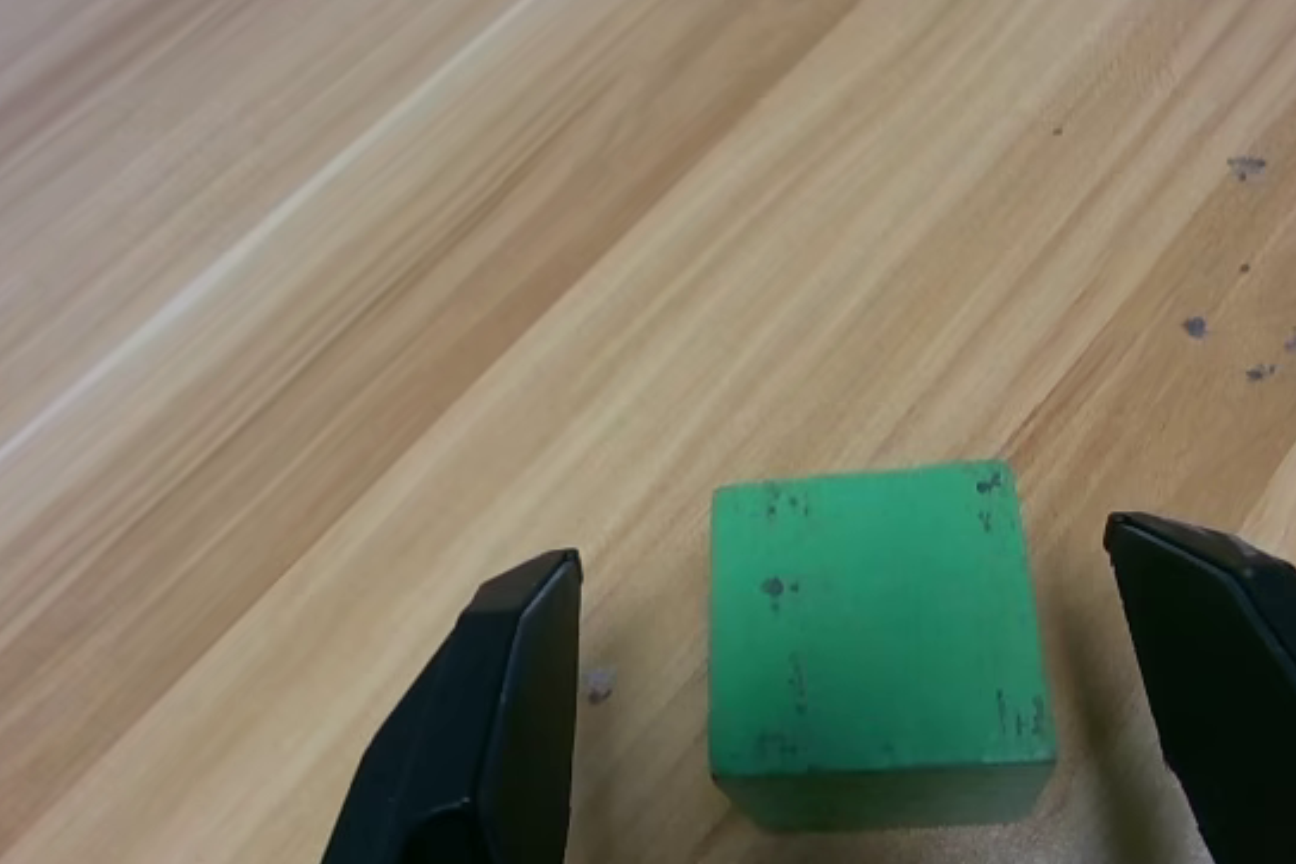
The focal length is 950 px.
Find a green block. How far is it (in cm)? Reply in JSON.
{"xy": [877, 662], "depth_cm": 11.1}
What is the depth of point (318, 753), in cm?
16.3
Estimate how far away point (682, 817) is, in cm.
14.6
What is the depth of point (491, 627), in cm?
9.9
